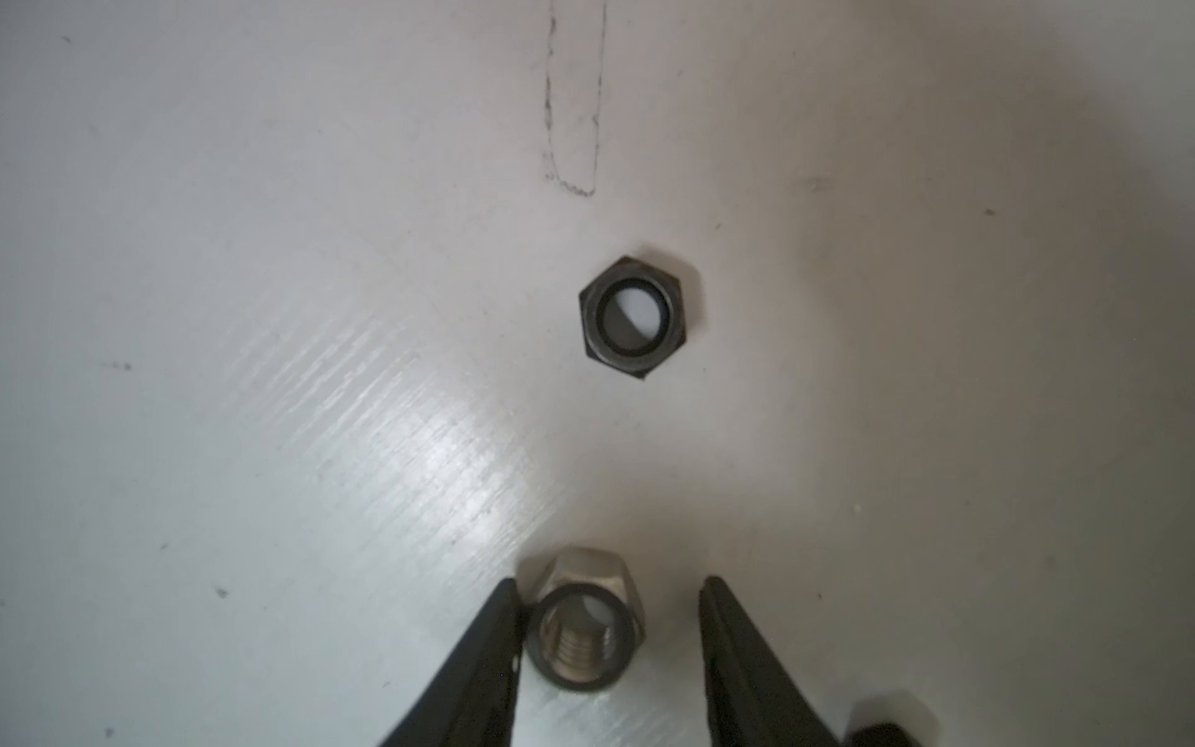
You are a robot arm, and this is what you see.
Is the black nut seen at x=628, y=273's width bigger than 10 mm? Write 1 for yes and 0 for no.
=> 1
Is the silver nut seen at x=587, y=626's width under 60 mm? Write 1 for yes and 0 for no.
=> 1
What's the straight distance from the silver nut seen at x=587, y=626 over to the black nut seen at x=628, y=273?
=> roughly 74 mm
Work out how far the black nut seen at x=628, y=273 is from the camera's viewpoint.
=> roughly 82 mm
